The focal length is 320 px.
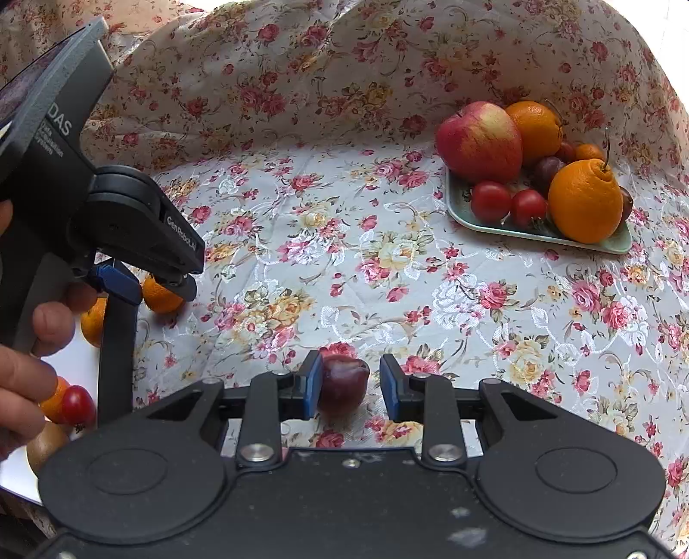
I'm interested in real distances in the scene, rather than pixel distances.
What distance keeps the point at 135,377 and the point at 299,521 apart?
239 millimetres

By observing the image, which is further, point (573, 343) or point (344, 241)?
point (344, 241)

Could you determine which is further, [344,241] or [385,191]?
[385,191]

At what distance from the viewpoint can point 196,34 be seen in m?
0.260

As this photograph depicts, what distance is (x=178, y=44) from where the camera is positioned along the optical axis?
0.881ft

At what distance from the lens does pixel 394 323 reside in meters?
0.212

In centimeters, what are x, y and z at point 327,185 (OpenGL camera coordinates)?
(-2.5, 9.2, -29.5)

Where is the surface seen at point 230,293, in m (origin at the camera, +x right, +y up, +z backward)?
(-0.097, -0.009, -0.240)

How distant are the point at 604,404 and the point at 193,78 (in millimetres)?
512

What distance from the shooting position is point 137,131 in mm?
320

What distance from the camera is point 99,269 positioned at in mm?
167

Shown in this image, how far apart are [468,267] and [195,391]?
0.667ft

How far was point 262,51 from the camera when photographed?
0.269 meters

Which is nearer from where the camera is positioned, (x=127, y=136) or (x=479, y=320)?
(x=479, y=320)

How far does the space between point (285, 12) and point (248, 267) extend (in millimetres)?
272

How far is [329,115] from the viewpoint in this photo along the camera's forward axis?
0.317m

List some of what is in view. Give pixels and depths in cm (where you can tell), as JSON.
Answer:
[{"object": "green tray", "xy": [545, 235], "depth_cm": 23.3}, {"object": "apple", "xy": [478, 138], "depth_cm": 21.8}, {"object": "white-lined box", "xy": [17, 467]}, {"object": "cherry tomato", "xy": [78, 404]}, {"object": "dark red plum", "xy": [345, 381], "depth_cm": 13.7}]

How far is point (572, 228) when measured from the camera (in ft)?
0.694
